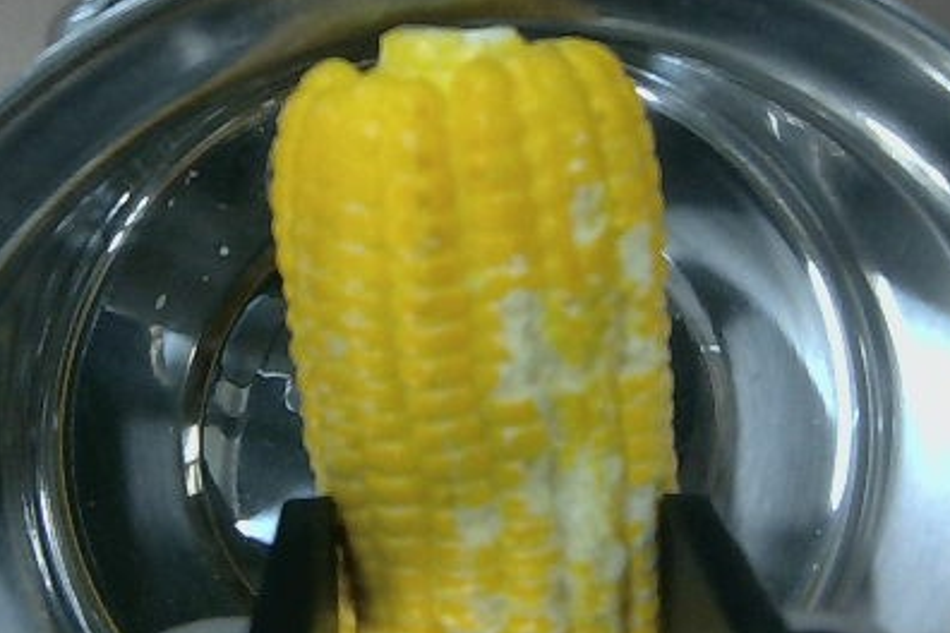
Prompt: my fingertips and the corn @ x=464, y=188: how far apart? Reply in plain English.
Response: About 0.057 meters from the corn.

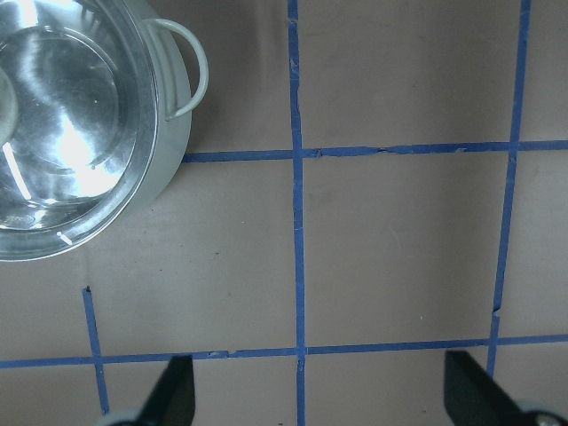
Prompt: my fingertips and the pot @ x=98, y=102: how far apart? Reply in plain English.
Response: About 0.338 meters from the pot.

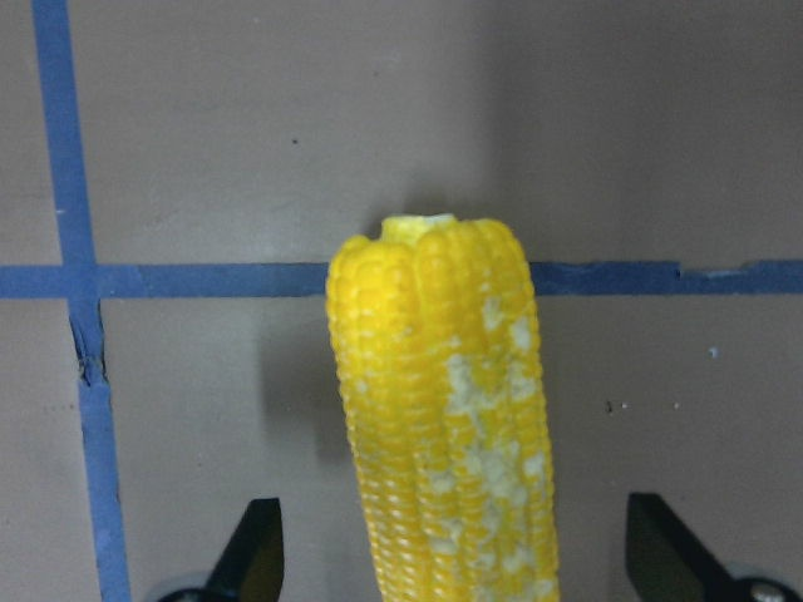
Prompt: my fingertips and the corn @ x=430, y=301: how far apart? Reply in plain English.
Response: About 0.067 meters from the corn.

